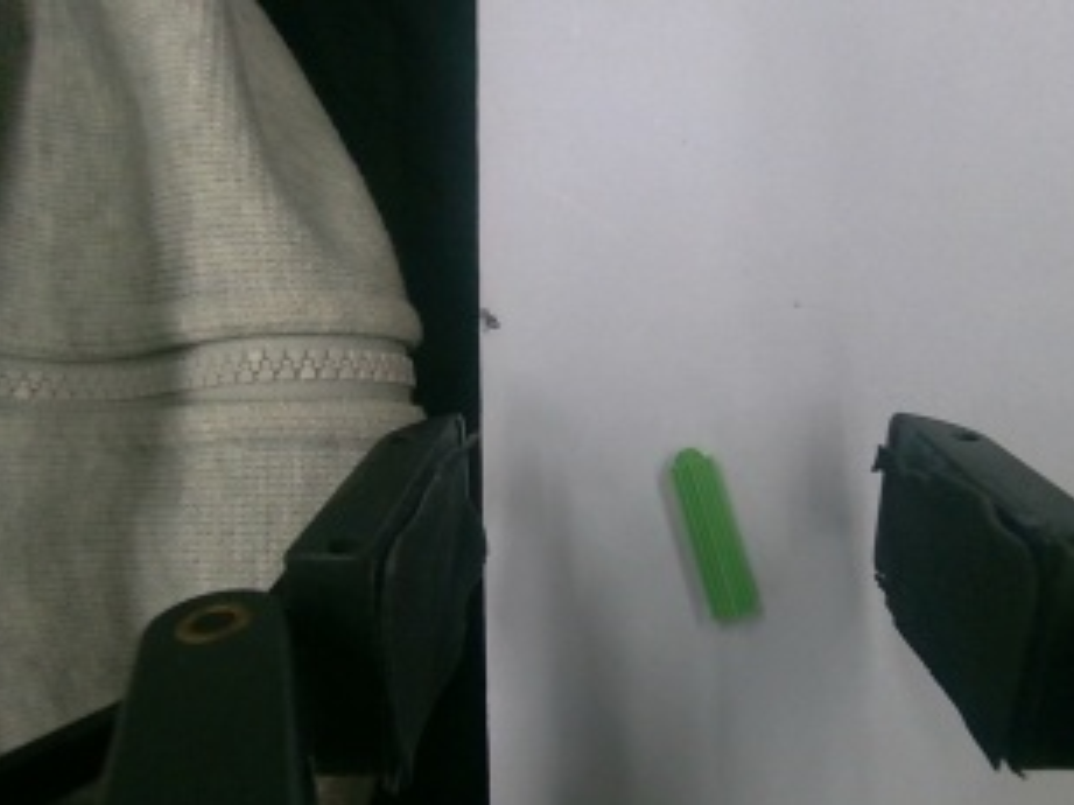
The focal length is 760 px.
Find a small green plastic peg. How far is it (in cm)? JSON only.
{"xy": [715, 533], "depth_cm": 11.4}
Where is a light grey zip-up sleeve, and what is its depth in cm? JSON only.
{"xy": [82, 351], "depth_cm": 14.6}
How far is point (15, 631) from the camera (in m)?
0.138
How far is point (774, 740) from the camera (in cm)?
11.7
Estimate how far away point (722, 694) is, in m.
0.117
